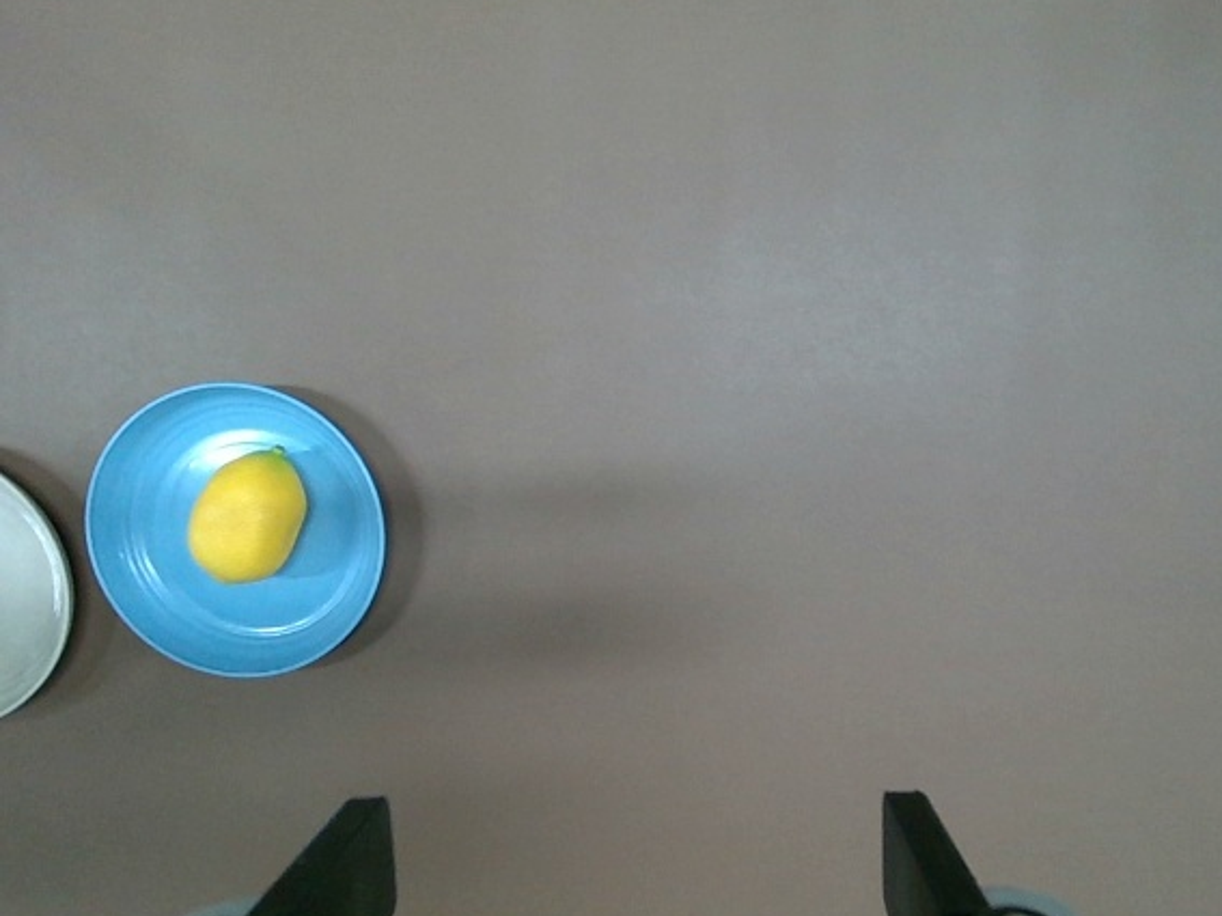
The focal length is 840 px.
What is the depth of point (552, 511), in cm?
56.8
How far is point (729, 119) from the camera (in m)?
0.536
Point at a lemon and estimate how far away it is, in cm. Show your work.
Pixel: (246, 516)
Endpoints: (202, 566), (297, 472)
Apparent size = sqrt((297 - 202)^2 + (566 - 472)^2) = 134 px
True size: about 8.0 cm
Distance = focal length * true size / apparent size = 840 * 8.0 / 134 = 50.1 cm
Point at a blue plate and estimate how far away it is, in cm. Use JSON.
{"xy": [154, 602], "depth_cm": 55.9}
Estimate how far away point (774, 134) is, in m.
0.537
